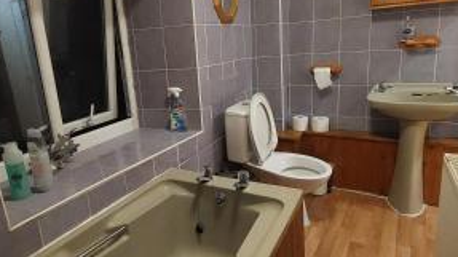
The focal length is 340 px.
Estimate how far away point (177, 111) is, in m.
2.049
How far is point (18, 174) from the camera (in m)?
1.246
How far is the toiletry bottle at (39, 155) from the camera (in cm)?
132.2
